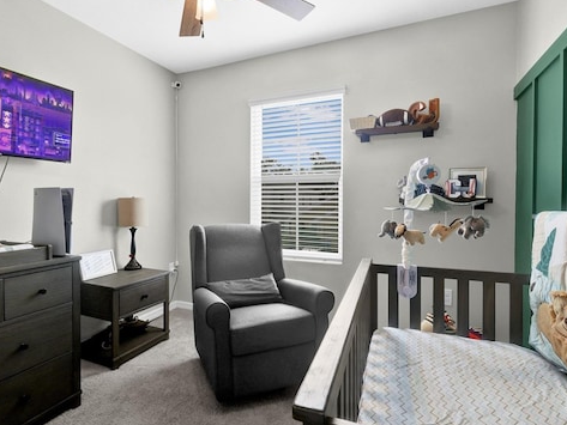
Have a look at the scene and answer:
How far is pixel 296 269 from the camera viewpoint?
3.17m

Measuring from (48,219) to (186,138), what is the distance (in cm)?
202

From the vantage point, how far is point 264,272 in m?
2.60

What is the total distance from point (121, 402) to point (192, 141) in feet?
8.20

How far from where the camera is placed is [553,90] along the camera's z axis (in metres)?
1.83

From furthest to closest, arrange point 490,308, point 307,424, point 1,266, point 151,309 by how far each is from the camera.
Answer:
point 151,309
point 490,308
point 1,266
point 307,424

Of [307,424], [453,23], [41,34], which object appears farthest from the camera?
[453,23]

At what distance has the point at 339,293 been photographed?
3.06 metres

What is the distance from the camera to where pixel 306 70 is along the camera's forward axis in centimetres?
307

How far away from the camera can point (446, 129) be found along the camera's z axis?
8.76 feet

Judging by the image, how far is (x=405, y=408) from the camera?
1047mm

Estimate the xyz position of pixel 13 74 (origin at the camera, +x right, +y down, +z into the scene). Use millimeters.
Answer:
(-1651, -842, 1895)

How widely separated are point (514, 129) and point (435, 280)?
1.40 metres

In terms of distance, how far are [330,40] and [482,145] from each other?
1505 millimetres

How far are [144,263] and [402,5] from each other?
306 centimetres

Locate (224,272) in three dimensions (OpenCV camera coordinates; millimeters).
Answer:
(-449, 447, 2473)

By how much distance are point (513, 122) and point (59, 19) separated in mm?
3375

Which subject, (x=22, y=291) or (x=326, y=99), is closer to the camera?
(x=22, y=291)

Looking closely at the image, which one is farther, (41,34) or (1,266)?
(41,34)

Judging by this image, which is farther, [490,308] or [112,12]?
[112,12]

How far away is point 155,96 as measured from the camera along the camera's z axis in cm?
328

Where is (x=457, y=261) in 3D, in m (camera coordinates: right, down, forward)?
(1.30, 0.37, 2.68)

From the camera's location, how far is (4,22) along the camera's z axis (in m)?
1.97
